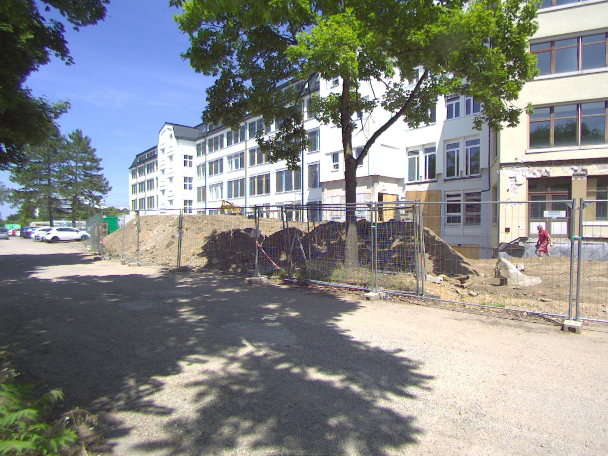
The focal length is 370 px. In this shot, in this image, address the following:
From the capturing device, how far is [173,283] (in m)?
9.17

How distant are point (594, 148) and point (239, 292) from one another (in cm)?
2315

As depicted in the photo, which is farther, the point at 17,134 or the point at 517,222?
the point at 517,222

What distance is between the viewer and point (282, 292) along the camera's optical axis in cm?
826

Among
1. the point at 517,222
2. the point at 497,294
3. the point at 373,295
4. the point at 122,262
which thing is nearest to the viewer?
the point at 373,295

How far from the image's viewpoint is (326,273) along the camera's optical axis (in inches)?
383

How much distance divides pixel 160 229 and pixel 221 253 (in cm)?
708

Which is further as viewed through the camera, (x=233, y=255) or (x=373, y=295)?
(x=233, y=255)

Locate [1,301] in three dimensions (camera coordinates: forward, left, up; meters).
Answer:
(6.82, 5.51, -1.29)

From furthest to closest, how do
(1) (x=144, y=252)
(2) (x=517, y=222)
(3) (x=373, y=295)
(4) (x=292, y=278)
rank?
(2) (x=517, y=222), (1) (x=144, y=252), (4) (x=292, y=278), (3) (x=373, y=295)

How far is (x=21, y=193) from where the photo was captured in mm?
56609

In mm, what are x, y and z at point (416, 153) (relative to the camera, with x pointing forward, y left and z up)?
(33817, -10176, 6475)

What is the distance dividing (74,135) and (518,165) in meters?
61.9

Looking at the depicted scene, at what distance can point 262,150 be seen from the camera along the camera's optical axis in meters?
13.8

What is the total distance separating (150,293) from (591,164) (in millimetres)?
24582

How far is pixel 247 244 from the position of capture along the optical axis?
43.7 feet

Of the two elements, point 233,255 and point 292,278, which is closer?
point 292,278

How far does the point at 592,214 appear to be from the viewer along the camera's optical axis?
22.6 m

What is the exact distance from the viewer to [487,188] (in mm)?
28680

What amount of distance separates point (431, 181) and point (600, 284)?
921 inches

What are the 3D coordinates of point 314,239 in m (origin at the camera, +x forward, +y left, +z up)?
(14.03, -0.41, -0.41)

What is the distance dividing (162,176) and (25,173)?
21211 millimetres

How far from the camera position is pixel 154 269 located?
11676mm
